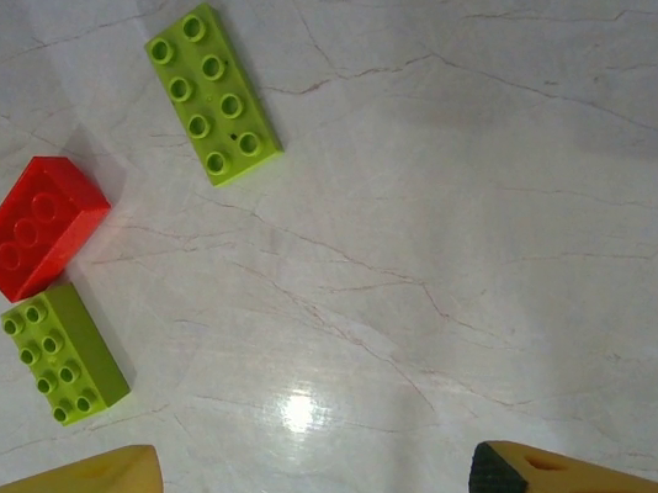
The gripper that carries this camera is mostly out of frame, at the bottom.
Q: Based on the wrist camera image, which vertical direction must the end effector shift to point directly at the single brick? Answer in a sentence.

Going by the hand-eye camera, the hand must shift toward the single brick up.

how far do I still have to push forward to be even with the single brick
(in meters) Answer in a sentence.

The forward offset of the single brick from the gripper's fingertips along the gripper's axis is 0.137 m.

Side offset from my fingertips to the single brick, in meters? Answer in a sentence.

The left/right displacement of the single brick relative to the tool tip is 0.039 m left.

